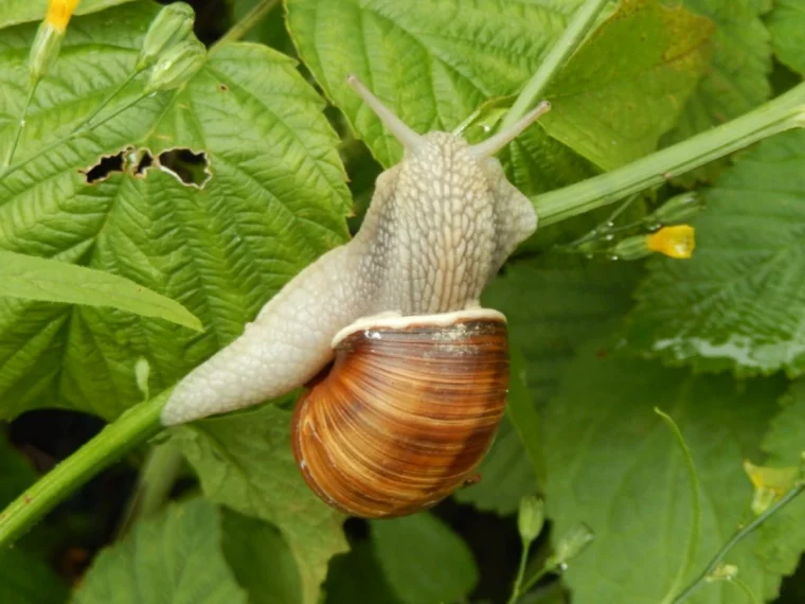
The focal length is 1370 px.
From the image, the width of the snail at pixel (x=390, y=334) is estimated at 0.04 m.
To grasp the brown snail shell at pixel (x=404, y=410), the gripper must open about 0.04 m.
